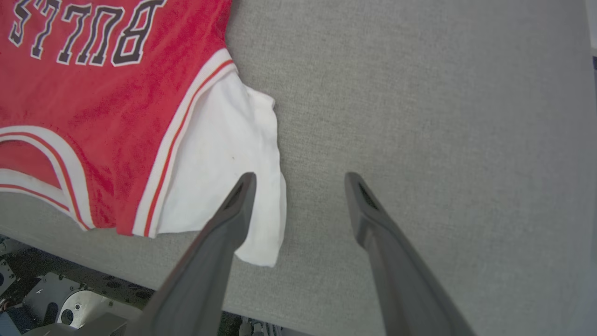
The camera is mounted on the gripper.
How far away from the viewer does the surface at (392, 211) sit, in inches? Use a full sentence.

The range from the camera to the surface at (392, 211) is 7.2 inches.

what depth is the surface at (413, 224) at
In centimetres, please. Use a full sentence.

The camera is separated from the surface at (413, 224) by 18.3 centimetres.

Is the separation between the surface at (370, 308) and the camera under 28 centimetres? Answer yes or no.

Yes

